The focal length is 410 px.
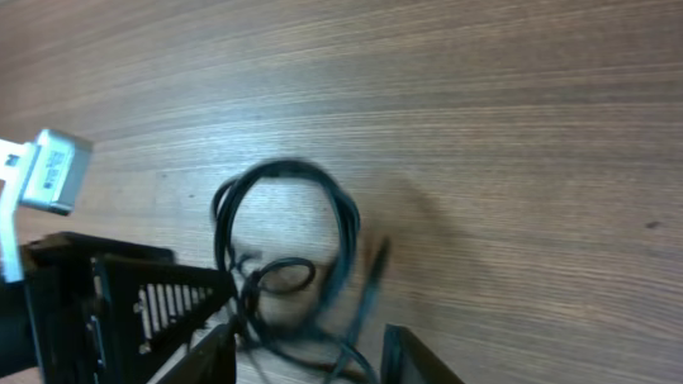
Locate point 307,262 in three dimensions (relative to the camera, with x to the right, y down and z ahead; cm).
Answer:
(-3.0, 6.1, 35.6)

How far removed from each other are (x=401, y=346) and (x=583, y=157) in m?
0.262

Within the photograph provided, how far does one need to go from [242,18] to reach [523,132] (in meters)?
0.297

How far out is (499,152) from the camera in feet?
1.015

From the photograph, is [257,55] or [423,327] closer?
[423,327]

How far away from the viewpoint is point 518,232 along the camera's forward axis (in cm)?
29.8

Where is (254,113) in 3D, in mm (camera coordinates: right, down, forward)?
(-87, -78, 401)

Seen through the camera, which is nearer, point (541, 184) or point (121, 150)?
point (541, 184)

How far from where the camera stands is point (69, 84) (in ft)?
1.734

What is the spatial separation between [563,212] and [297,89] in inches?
9.53

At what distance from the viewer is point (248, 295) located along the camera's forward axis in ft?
1.220

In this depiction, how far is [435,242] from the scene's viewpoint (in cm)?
31.9

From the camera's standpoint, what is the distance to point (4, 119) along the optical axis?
58.2cm

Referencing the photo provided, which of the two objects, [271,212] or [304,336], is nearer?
[304,336]

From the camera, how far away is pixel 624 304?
0.883 ft

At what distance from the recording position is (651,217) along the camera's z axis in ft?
0.886

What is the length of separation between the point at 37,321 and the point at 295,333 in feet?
0.707

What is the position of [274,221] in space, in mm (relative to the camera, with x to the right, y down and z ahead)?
(-62, 27, 376)

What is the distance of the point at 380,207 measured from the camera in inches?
13.34

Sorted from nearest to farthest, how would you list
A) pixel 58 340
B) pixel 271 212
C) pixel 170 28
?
pixel 58 340 → pixel 271 212 → pixel 170 28

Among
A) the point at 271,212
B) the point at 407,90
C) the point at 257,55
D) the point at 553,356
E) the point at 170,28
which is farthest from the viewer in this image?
the point at 170,28

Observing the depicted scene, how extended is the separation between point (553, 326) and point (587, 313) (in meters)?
0.022

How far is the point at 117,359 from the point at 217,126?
28.2 centimetres
